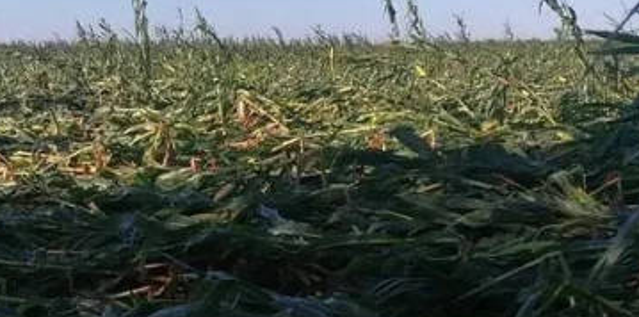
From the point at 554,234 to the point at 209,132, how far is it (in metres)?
2.85

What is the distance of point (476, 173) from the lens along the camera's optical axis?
9.09 feet

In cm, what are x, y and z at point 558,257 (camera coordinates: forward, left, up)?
(162, -35, -14)

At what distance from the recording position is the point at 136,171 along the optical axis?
144 inches

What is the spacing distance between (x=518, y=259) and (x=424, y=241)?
24 cm

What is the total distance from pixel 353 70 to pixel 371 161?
17.8 feet

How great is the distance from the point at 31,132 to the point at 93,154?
3.93 ft

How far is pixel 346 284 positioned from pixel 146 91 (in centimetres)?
587

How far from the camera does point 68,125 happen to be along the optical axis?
5610 mm

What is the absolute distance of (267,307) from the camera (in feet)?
5.49

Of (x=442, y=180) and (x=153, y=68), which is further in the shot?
(x=153, y=68)

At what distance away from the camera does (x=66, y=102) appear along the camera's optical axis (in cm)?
880

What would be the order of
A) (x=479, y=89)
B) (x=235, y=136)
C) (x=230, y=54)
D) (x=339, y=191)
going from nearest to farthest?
1. (x=339, y=191)
2. (x=235, y=136)
3. (x=479, y=89)
4. (x=230, y=54)

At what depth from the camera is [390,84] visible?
6849 millimetres

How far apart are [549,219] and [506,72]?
373 cm

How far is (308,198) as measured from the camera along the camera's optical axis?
2777 millimetres

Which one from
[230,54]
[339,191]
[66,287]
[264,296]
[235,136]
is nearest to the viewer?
[264,296]

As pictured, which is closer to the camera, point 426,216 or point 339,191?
point 426,216

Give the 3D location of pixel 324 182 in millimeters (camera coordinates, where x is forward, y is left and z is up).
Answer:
(2986, -14, -66)

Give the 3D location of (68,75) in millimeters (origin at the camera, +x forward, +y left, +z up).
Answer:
(10680, 2498, 823)

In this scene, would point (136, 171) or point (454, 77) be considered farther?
point (454, 77)

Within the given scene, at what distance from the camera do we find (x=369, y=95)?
594 centimetres

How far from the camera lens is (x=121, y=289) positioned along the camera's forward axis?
224 centimetres
